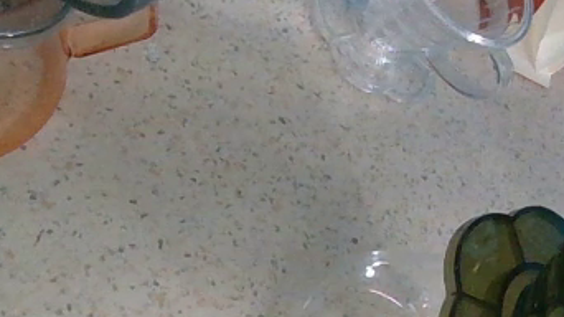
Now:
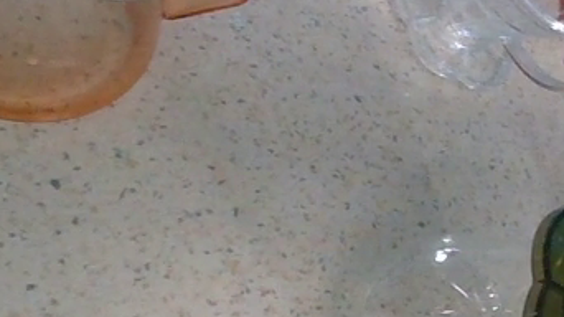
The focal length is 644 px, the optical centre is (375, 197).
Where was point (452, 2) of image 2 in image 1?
[372, 18]
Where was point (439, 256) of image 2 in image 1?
[369, 271]
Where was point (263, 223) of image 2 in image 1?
[189, 253]
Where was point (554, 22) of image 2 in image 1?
[469, 33]
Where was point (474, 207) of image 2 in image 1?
[408, 218]
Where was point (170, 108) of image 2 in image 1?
[86, 145]
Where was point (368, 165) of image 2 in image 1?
[296, 186]
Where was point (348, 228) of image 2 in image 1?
[279, 251]
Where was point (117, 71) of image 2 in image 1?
[27, 113]
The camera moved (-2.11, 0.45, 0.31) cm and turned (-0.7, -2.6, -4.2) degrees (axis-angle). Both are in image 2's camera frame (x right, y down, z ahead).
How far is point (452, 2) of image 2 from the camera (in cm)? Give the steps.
In image 1: (372, 18)
Lens distortion: small
With the camera's turn undone = (372, 18) rotated by (0.7, 2.6, 4.2) degrees = (415, 11)
Disparity in x = 415 - 452 = -37 px
Pixels from centre = 415 - 375 = 40 px
Depth = (focal length * move right - pixels from centre * move ahead) / disparity = (644 * (-2.11) - 40 * 0.31) / (-37) = (-1358.84 - 12.4) / (-37) = -1371.24 / (-37) = 37.1 cm
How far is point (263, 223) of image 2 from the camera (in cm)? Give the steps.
In image 1: (189, 253)
Lens distortion: small
With the camera's turn undone = (189, 253) rotated by (0.7, 2.6, 4.2) degrees = (217, 232)
Disparity in x = 217 - 263 = -46 px
Pixels from centre = 217 - 375 = -158 px
Depth = (focal length * move right - pixels from centre * move ahead) / disparity = (644 * (-2.11) - (-158) * 0.31) / (-46) = (-1358.84 - (-48.98)) / (-46) = -1309.86 / (-46) = 28.5 cm
